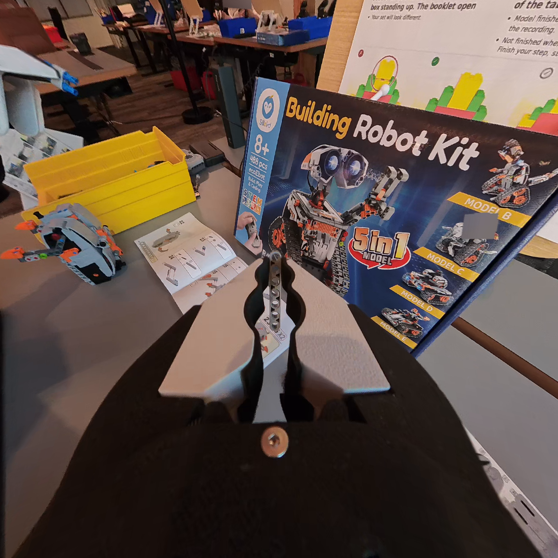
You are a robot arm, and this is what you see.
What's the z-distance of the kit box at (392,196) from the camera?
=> 8.2 in.
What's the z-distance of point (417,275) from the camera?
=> 8.3 in.
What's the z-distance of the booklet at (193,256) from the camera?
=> 15.6 in.
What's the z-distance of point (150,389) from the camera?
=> 2.5 in.
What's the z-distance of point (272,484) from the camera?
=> 1.7 in.
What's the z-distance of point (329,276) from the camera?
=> 11.1 in.
